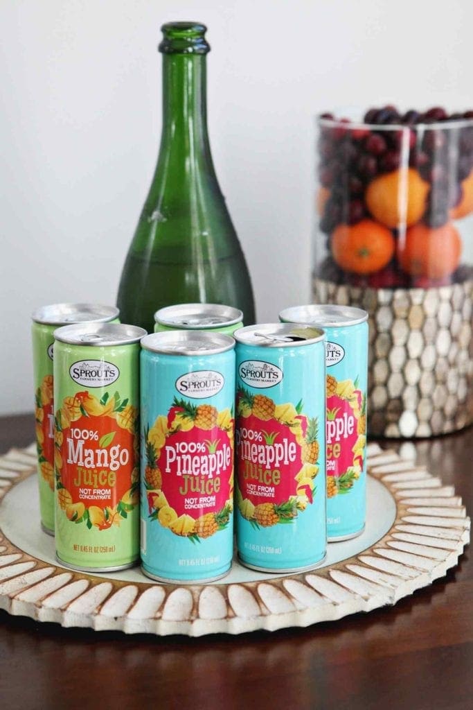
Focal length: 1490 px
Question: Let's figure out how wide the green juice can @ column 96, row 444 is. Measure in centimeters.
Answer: Approx. 4.6 centimeters.

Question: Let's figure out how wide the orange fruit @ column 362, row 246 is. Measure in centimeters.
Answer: Approx. 4.6 centimeters.

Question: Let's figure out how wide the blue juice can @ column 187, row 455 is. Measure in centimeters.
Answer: Approx. 4.9 centimeters.

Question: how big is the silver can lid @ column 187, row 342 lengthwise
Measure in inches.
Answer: Approx. 2.0 inches.

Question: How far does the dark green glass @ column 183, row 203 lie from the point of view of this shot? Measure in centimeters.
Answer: Approx. 99.7 centimeters.

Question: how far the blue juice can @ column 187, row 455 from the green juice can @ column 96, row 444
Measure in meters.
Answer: Approx. 0.054 meters.

